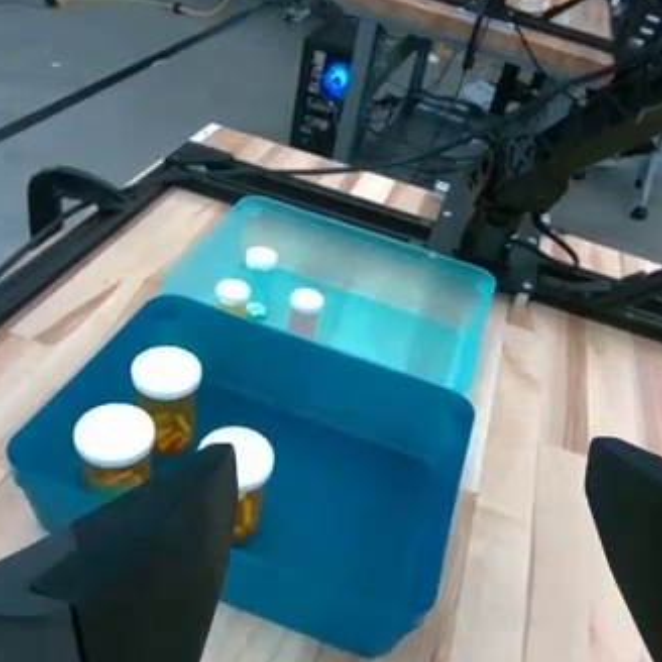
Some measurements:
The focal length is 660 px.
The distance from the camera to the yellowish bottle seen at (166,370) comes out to 44 centimeters.
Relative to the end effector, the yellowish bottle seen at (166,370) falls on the left.
